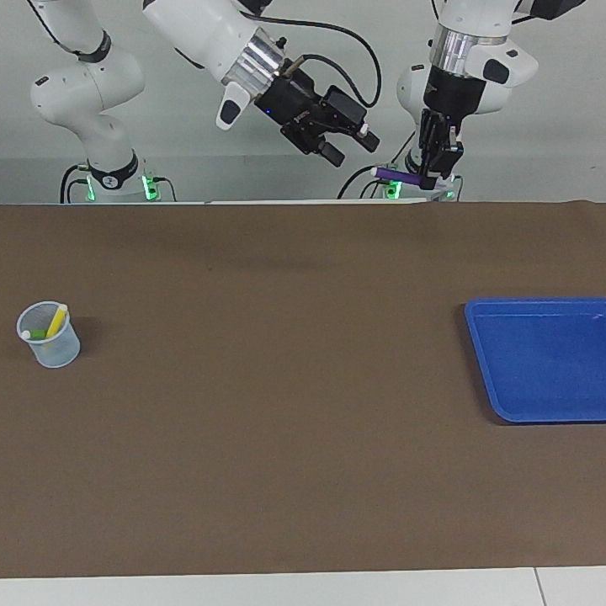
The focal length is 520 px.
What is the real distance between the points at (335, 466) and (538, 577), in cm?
34.2
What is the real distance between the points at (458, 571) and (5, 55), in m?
1.763
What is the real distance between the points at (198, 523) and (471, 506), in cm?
44.7
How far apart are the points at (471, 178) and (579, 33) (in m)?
0.588
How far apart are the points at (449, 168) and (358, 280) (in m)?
0.421
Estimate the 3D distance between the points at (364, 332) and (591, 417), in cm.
42.5
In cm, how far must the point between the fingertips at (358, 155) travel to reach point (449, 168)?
13.0
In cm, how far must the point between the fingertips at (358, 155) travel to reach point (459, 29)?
20.5
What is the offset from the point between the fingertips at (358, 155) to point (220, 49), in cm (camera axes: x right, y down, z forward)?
-18.9, -9.9, -11.6
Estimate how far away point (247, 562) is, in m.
0.790
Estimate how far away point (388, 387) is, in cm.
97.1
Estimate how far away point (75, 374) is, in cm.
97.2
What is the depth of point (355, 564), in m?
0.790
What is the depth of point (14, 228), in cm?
118.5
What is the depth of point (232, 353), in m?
1.010
